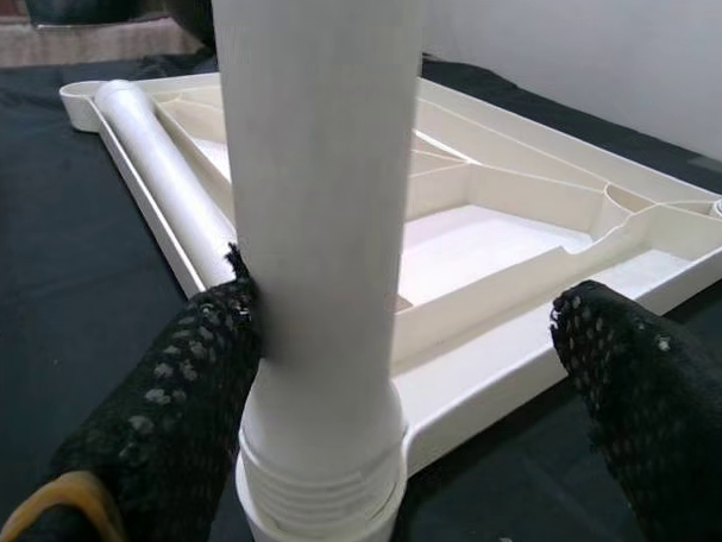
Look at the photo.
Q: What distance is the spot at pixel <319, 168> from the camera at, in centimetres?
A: 8.2 centimetres
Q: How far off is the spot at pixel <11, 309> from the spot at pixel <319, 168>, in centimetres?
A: 29.2 centimetres
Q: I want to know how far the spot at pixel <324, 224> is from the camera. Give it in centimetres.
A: 8.7 centimetres
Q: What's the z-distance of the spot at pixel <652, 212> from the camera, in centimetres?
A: 31.9 centimetres
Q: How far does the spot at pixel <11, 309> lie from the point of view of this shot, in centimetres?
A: 28.8 centimetres
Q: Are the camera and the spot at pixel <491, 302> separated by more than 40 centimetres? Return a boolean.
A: false
